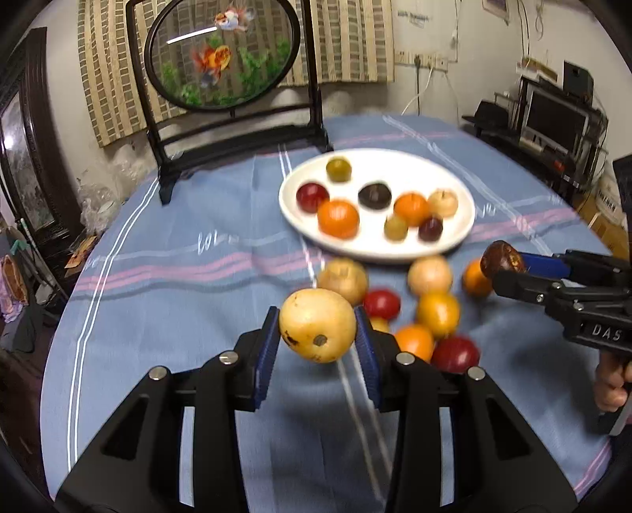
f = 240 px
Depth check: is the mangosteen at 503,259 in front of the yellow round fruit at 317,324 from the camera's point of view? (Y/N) N
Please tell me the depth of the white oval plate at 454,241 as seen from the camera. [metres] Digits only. 0.215
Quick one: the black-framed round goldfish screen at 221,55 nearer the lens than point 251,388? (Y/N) N
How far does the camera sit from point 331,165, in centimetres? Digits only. 34.6
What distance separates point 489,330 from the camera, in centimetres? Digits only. 17.4
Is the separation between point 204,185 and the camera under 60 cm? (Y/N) Y
